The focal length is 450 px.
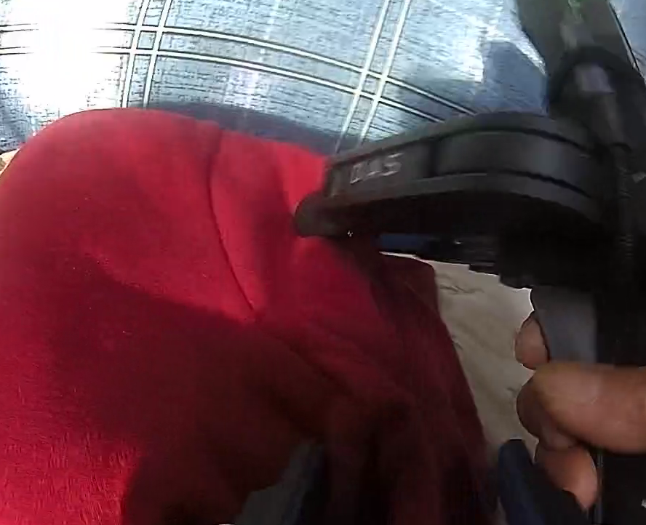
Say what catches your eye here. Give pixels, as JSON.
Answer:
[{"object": "red garment", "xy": [129, 349]}]

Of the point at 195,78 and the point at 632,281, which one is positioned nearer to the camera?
the point at 632,281

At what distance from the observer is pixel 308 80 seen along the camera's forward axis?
26.6 centimetres

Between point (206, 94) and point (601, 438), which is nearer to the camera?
point (601, 438)

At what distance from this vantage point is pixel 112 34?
22.4cm

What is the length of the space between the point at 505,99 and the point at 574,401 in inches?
10.48

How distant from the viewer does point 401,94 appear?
282 mm

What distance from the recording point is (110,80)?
0.773ft

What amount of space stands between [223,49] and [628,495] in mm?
287

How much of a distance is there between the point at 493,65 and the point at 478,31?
0.091 ft

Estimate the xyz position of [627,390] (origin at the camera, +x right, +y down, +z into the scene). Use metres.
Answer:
(0.069, 0.028, 0.083)

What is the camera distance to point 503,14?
10.56 inches

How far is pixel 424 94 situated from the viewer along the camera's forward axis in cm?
28.5

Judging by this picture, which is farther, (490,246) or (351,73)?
(351,73)

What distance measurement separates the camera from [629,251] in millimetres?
92

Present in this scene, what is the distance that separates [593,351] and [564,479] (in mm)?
36

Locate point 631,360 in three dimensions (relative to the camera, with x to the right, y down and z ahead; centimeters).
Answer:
(7.7, 2.3, 9.2)

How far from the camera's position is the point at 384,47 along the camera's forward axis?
0.267 meters
